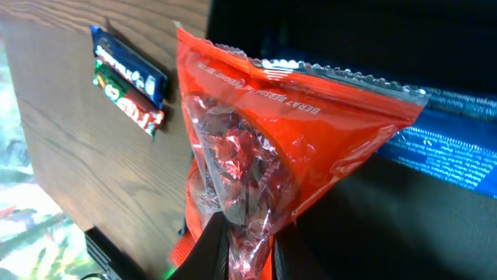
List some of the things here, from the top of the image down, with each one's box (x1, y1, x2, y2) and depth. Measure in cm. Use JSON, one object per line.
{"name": "blue plastic packet", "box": [90, 25, 167, 109], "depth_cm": 26.0}
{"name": "red green candy wrapper", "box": [93, 59, 165, 137], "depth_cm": 28.9}

